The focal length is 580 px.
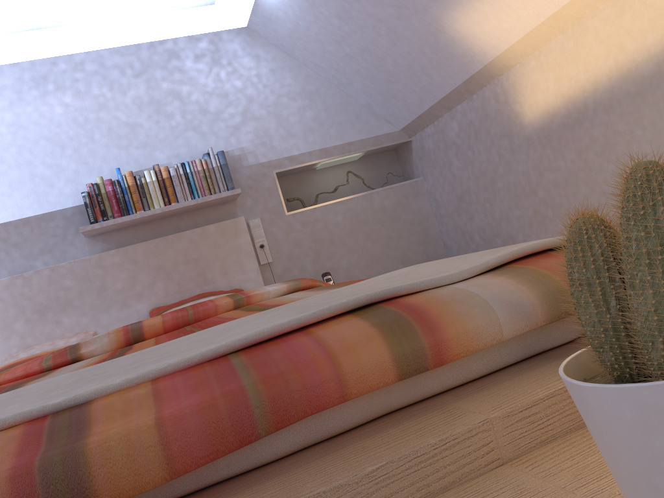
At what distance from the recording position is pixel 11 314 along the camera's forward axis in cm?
311

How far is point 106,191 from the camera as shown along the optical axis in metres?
3.25

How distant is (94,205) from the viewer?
3200mm

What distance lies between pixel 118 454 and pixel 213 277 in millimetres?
2887

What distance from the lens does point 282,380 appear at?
663 mm

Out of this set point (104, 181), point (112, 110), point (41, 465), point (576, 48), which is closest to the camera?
point (41, 465)

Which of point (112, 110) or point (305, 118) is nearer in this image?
point (112, 110)

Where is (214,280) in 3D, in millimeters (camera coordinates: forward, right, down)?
(3440, -704, 188)

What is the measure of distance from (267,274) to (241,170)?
681 mm

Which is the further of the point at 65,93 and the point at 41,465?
the point at 65,93

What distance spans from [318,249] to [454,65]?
141cm

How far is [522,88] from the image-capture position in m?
2.85

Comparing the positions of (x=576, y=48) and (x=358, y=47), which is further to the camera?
(x=358, y=47)

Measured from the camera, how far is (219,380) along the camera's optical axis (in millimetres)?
693

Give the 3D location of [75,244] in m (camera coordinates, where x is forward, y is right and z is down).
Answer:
(3.34, -1.49, -0.03)

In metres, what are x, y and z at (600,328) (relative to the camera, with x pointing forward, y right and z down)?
(0.44, 0.21, 0.06)

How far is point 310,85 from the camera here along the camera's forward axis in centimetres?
386

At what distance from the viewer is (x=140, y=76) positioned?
11.6 ft

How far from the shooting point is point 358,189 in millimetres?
4200

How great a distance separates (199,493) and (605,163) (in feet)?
7.75

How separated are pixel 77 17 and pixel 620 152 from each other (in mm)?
3044

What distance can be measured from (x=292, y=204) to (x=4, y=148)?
1.78m

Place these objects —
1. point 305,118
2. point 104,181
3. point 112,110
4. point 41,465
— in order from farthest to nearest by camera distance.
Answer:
point 305,118 → point 112,110 → point 104,181 → point 41,465
